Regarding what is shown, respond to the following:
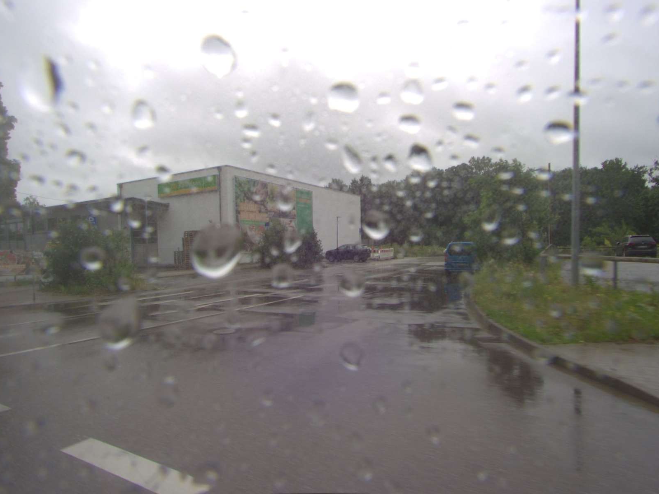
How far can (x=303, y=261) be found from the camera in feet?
95.9

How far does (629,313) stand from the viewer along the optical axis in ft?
22.2

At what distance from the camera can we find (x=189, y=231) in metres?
30.5

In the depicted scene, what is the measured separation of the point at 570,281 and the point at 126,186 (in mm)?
39444

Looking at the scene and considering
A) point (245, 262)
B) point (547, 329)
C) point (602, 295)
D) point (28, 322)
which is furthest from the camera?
point (245, 262)

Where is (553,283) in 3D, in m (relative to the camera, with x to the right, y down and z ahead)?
(6.32, 0.98, 11.59)

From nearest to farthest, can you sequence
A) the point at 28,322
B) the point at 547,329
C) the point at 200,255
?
the point at 547,329 → the point at 28,322 → the point at 200,255

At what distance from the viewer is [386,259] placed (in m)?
40.3

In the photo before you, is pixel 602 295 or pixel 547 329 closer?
pixel 547 329

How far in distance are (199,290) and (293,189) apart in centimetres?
2635

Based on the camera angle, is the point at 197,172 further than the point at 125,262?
Yes

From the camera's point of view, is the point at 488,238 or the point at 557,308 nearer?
the point at 557,308

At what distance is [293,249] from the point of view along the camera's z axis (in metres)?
29.5

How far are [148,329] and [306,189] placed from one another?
36098 millimetres

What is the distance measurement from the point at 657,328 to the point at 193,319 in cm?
857

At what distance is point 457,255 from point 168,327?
54.3 ft

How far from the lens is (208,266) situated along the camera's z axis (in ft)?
94.2

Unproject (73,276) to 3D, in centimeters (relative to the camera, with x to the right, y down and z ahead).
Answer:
(-1164, 129, 1809)

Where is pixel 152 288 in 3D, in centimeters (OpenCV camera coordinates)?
(-743, 166, 1671)

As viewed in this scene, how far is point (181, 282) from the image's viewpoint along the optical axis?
1865 centimetres

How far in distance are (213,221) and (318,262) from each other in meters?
10.4

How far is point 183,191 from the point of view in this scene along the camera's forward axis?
116ft

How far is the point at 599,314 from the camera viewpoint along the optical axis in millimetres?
7028
